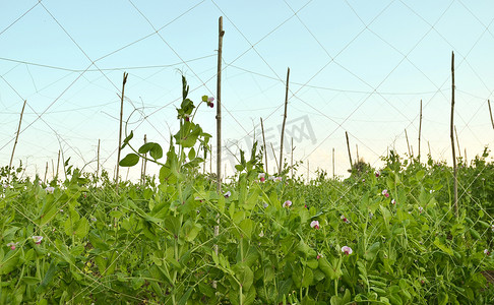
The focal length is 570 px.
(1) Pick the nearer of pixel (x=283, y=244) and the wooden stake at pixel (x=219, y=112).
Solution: Pixel (x=283, y=244)
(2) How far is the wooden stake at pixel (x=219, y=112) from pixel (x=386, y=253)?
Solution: 96.9 cm
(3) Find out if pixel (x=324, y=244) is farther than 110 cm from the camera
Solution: Yep
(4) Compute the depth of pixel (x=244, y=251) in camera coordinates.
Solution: 192.4 cm
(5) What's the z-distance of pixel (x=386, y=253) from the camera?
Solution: 214.1 cm
